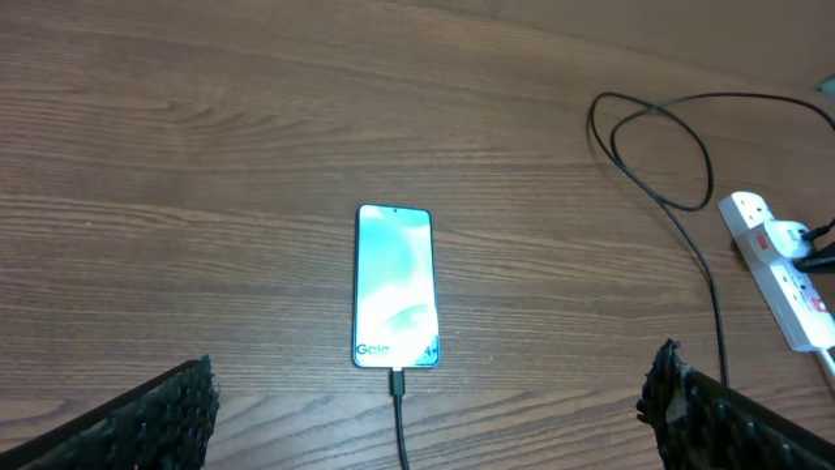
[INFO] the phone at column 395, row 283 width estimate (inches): 2.9
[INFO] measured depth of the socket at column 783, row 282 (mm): 502
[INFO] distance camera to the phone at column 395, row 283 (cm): 39.3
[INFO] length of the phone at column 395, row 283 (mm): 154
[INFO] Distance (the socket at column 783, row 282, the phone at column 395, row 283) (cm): 47.1
